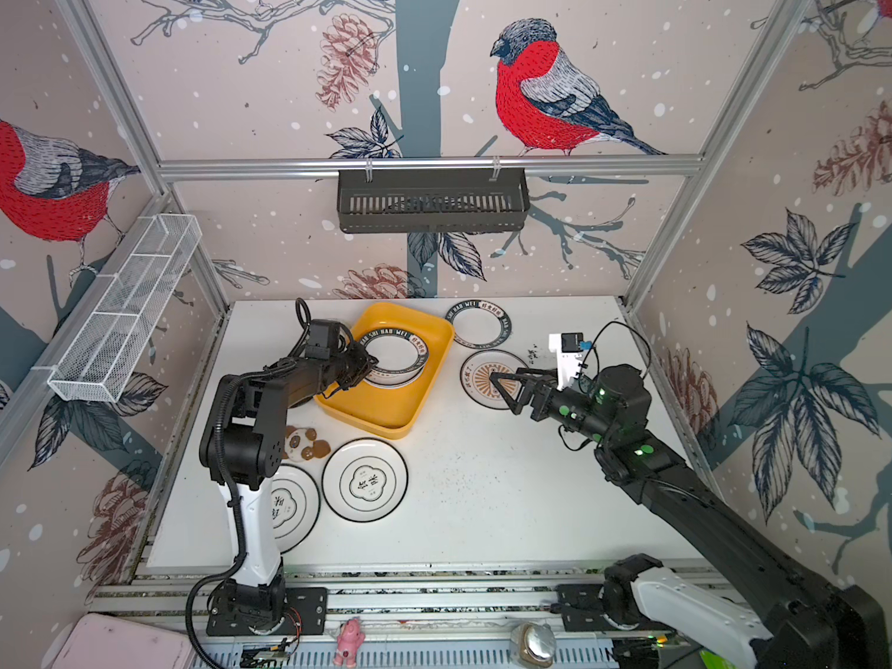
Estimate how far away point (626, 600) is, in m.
0.656
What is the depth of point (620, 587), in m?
0.659
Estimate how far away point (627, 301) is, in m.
1.247
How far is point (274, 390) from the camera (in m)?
0.570
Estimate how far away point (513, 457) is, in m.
0.938
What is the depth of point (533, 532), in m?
0.838
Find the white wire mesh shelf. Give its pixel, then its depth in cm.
(171, 238), 93.9 cm
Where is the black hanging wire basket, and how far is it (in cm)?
(494, 199), 95.4 cm
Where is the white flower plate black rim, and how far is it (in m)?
(365, 479), 0.893 m
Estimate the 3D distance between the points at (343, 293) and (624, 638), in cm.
99.2
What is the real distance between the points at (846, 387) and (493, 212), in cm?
65.4
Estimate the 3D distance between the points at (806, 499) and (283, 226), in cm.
118.0
